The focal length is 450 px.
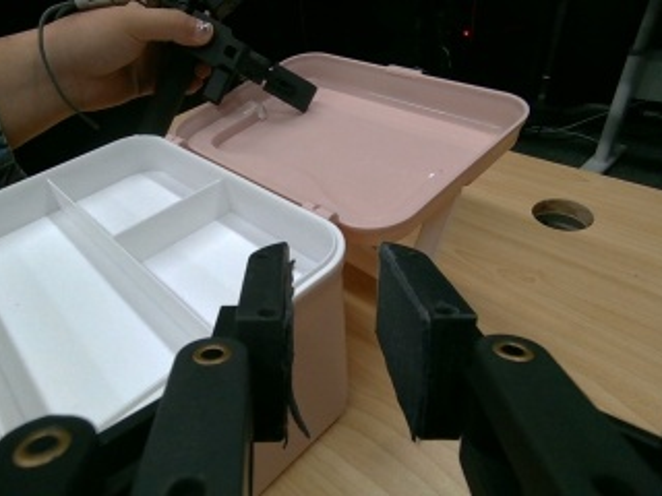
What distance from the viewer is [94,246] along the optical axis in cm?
25.2

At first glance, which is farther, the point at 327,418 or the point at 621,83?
the point at 621,83

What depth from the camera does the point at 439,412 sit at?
7.8 centimetres

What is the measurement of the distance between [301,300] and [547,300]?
234 mm

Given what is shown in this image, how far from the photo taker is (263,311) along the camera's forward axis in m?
0.07

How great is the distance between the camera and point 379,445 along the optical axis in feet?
0.87

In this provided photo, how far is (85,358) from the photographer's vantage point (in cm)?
19.9

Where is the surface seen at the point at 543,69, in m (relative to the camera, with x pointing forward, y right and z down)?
(1.959, 0.890, -0.756)

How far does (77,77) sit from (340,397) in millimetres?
300

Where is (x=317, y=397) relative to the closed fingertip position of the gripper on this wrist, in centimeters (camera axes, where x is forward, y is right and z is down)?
(12.9, -0.8, 7.4)

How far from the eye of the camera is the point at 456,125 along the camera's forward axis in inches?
13.26

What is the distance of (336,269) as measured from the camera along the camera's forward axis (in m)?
0.20

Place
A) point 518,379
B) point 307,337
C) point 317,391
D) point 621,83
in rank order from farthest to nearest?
point 621,83, point 317,391, point 307,337, point 518,379

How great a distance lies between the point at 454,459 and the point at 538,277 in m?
0.17

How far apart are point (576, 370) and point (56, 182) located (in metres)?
0.36

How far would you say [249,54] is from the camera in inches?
13.23

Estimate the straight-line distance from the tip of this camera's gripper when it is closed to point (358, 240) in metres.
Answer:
0.12

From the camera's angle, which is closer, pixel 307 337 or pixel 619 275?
pixel 307 337

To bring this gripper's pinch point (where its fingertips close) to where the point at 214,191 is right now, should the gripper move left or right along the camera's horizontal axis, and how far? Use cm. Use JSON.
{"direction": "left", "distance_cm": 7.0}

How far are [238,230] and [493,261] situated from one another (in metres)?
0.22

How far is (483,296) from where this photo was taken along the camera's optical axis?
35.2 centimetres

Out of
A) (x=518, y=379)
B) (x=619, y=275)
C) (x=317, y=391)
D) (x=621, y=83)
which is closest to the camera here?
(x=518, y=379)

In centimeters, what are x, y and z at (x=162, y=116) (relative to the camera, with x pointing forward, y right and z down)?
(36.1, -13.9, -10.8)

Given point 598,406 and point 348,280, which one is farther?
point 348,280

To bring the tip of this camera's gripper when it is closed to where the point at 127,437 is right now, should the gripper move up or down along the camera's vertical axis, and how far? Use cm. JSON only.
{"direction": "down", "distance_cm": 2.0}

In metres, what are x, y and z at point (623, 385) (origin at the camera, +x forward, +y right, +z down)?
(0.288, 0.178, 0.084)

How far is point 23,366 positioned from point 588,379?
0.32m
